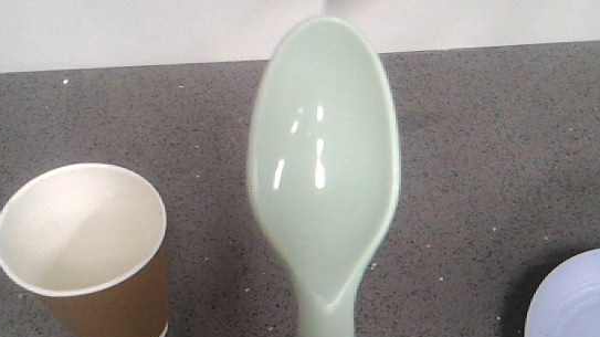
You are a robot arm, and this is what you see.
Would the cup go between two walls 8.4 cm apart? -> No.
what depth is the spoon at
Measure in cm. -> 12
